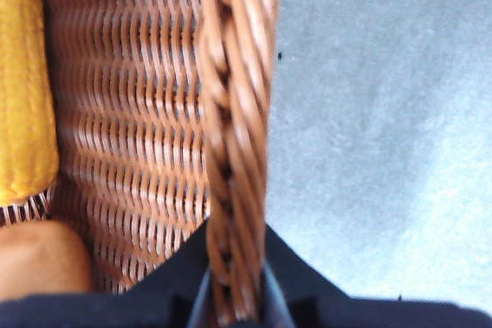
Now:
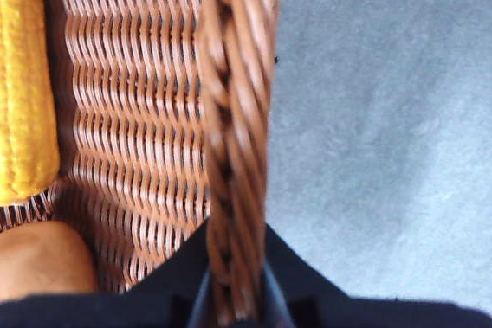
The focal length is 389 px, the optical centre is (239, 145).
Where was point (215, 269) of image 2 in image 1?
on the gripper
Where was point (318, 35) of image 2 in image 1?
[323, 31]
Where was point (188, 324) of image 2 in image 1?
on the gripper
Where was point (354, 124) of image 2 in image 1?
[359, 120]
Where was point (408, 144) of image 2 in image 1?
[413, 140]
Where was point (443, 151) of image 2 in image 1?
[448, 147]
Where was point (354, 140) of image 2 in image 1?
[359, 136]
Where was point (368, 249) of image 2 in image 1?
[372, 246]
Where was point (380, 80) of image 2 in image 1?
[385, 75]
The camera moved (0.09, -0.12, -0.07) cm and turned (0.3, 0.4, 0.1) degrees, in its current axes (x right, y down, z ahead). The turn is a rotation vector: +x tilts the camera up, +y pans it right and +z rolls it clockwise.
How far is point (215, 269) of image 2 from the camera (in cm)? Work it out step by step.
In image 1: it moves with the camera, so can't triangulate
Depth by eye ~ 9.1 cm
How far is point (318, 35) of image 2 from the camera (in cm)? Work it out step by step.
In image 1: (323, 31)
Lens distortion: small
Corrected for the turn = (323, 31) rotated by (-0.3, -0.4, -0.1) degrees = (320, 33)
Disparity in x = 320 - 318 = 2 px, too small to triangulate
Depth by eye ~ 23.0 cm
